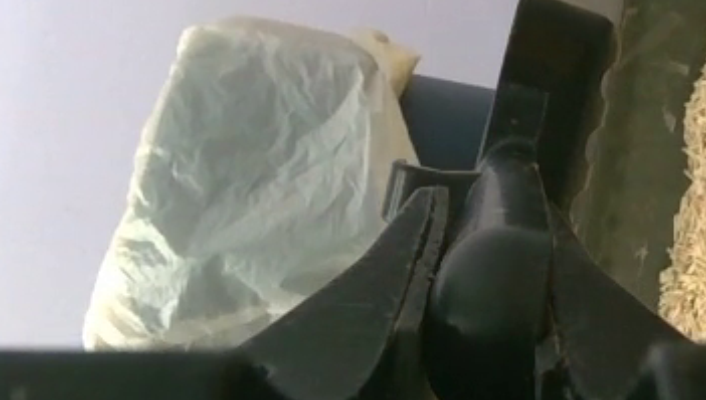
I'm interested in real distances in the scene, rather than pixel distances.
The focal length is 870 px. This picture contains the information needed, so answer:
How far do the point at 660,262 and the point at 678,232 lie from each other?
0.052 ft

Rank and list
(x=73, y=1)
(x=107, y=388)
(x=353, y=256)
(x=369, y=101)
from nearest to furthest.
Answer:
1. (x=107, y=388)
2. (x=353, y=256)
3. (x=369, y=101)
4. (x=73, y=1)

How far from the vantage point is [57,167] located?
3.024 feet

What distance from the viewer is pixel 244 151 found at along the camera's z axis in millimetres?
426

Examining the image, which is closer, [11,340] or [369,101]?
[369,101]

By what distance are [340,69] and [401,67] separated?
0.033 m

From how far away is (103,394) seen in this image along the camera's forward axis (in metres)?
0.036

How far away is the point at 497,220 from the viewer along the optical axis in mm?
115

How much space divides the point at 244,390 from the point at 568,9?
6.66 inches

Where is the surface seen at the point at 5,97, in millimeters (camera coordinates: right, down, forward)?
(-337, -104, 916)

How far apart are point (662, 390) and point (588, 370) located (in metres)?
0.040

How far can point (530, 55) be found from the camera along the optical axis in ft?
0.631

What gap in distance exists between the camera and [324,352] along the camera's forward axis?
83mm

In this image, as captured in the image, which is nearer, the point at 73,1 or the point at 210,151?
the point at 210,151

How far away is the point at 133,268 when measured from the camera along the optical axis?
41.9 centimetres

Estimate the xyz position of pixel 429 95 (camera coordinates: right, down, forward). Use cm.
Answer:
(4.3, -5.8, 47.7)

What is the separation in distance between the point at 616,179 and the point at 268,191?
0.520 feet

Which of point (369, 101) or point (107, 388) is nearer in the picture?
point (107, 388)

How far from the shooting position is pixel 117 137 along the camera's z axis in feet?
3.026

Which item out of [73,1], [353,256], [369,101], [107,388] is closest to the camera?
[107,388]

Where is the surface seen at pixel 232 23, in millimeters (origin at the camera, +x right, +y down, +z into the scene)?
(-64, -97, 482)

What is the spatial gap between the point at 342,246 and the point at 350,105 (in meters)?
0.076

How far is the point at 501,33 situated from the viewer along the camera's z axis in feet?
3.059
